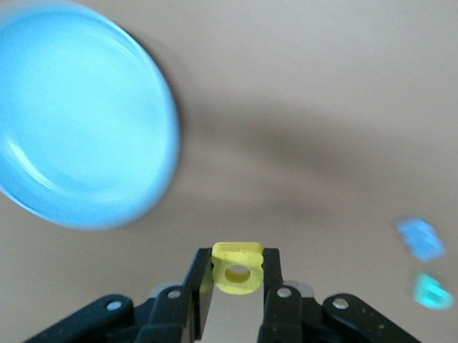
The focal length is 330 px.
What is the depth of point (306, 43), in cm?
27.3
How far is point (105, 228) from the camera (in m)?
0.336
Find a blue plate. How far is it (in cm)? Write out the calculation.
Pixel: (81, 126)
Edge pixels: (81, 6), (81, 227)
Apparent span = 227 − 6 = 221 px
Actual span ≈ 19.8 cm
Depth = focal length × actual span ÷ apparent span = 330 × 19.8 ÷ 221 = 29.6 cm
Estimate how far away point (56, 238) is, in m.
0.347
